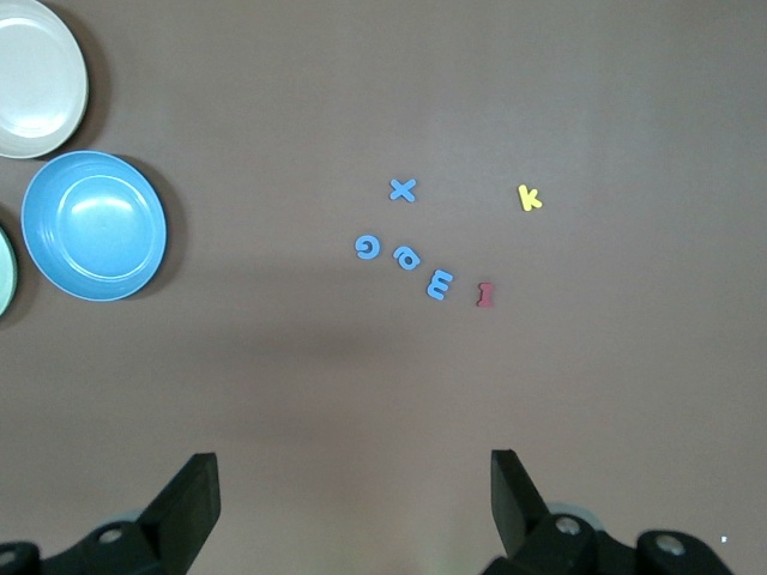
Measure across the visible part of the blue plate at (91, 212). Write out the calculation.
Physical size ≈ 19.7 cm
Edge pixels: (94, 151), (94, 300)
Size in the image = 300 − 151 = 149 px
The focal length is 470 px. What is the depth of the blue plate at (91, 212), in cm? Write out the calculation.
Depth = focal length × physical size ÷ size in the image = 470 × 19.7 ÷ 149 = 62.1 cm
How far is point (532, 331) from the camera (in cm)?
61.7
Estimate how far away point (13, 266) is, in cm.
62.5
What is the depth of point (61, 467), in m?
0.699
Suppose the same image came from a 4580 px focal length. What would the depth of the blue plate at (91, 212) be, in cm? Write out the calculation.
Depth = focal length × physical size ÷ size in the image = 4580 × 19.7 ÷ 149 = 605.5 cm
